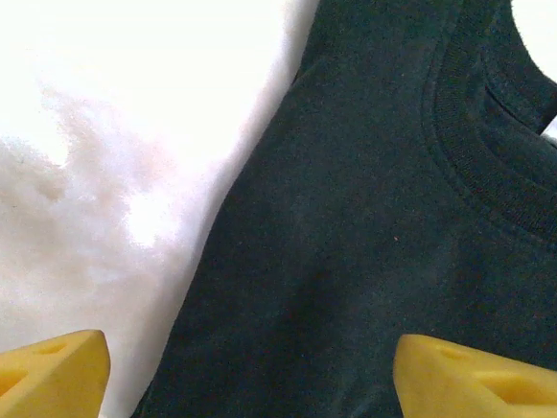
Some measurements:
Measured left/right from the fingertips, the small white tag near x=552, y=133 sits 0.168 m right.
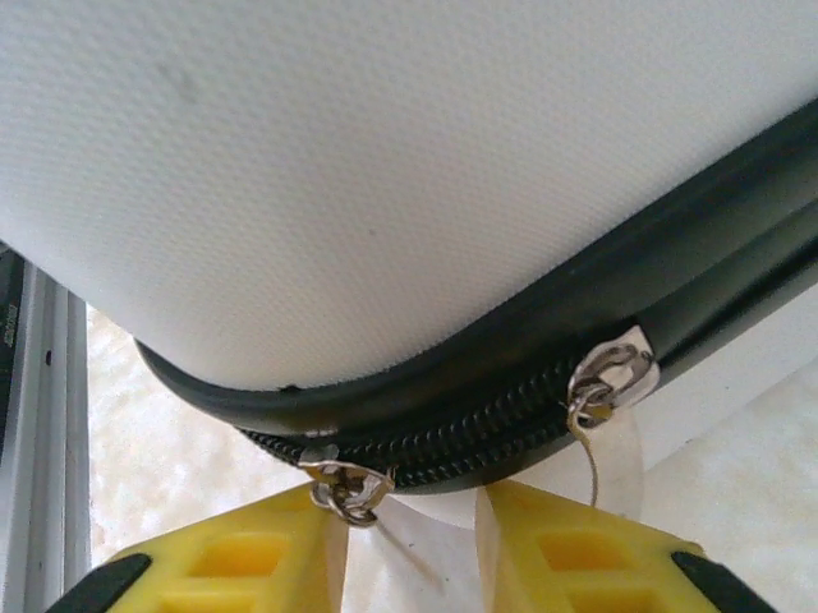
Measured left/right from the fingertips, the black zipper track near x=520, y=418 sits 0.015 m right.
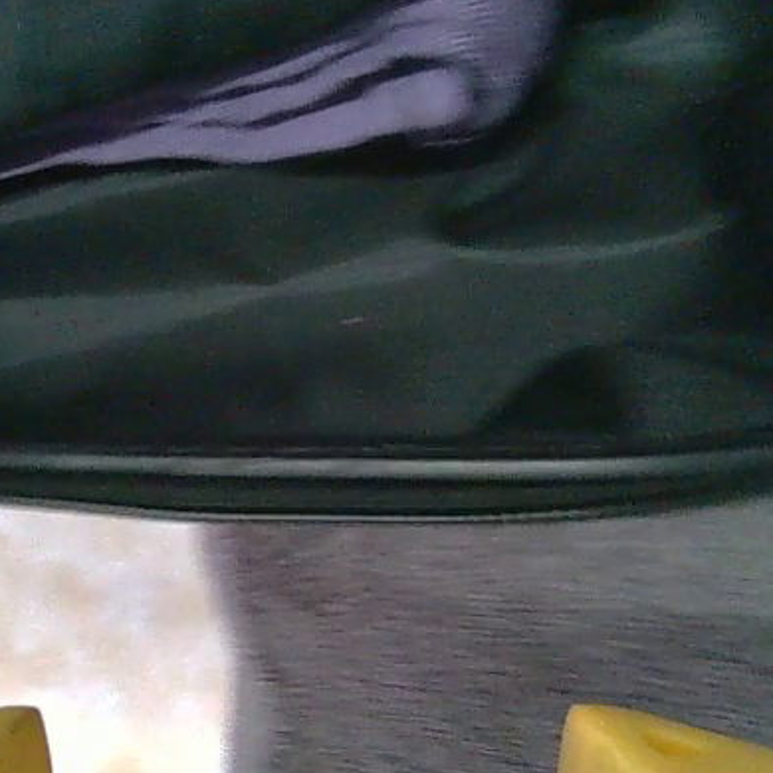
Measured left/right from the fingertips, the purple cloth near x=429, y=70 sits 0.024 m right.
